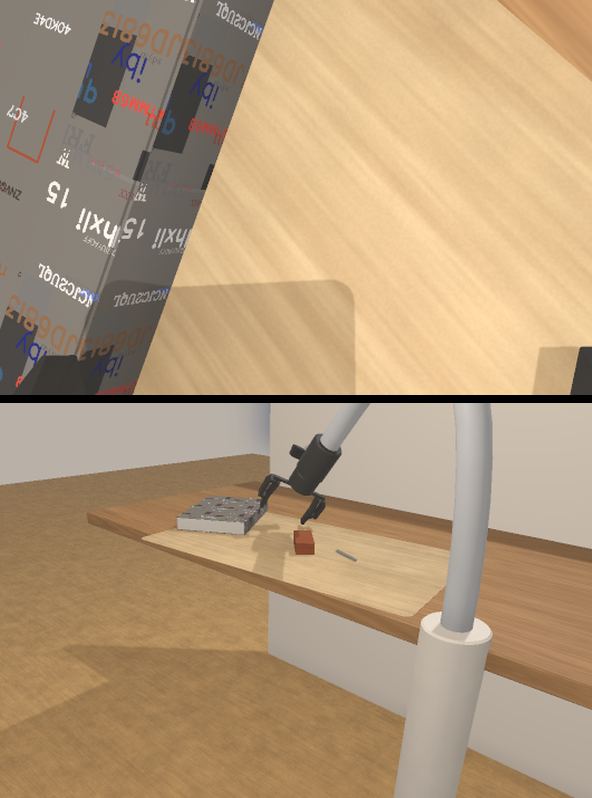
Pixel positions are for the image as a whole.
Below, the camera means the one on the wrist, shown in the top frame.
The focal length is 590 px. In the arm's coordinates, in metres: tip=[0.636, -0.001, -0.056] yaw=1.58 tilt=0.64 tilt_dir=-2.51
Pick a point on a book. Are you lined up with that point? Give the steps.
Book: pixel (92, 168)
Spot straight below the gripper: (376, 358)
Error right in the picture ~ -0.064 m
Error up in the picture ~ 0.048 m
Picture right, in the arm's axes = (cos(yaw), sin(yaw)) = (cos(1.58), sin(1.58)) = (-0.009, 1.000)
Picture up, in the arm's axes = (-sin(yaw), cos(yaw)) = (-1.000, -0.009)
Move = error right * picture right + error up * picture up = -0.064 * (-0.009, 1.000) + 0.048 * (-1.000, -0.009) = (-0.047, -0.064) m
Goal = tip + move = (0.636, -0.001) + (-0.047, -0.064) = (0.589, -0.065) m
Distance to move = sqrt((-0.047)**2 + (-0.064)**2) = 0.079 m
Lined up (within 0.02 m)? 0.079 >= 0.02, so no
